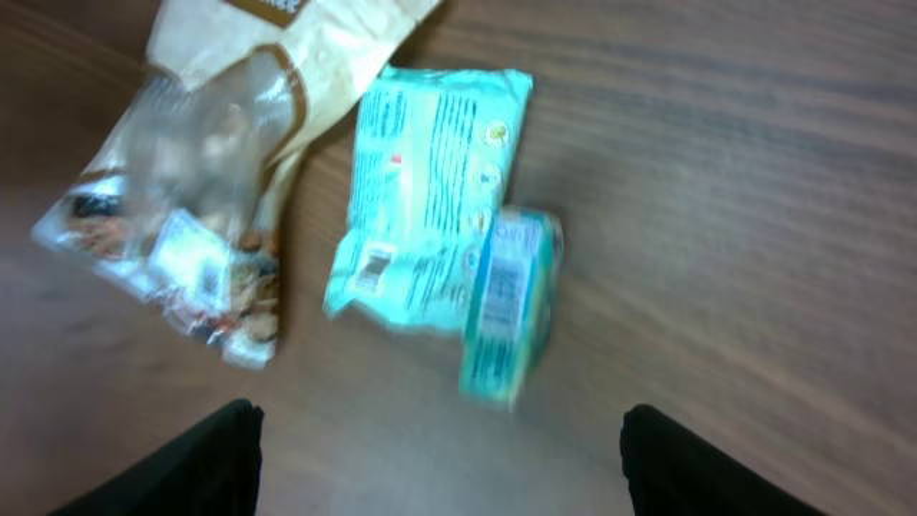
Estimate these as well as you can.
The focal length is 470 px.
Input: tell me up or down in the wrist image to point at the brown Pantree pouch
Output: up
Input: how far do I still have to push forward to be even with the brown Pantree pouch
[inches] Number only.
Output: 6.2
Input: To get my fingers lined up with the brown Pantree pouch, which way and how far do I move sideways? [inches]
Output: left by 3.4
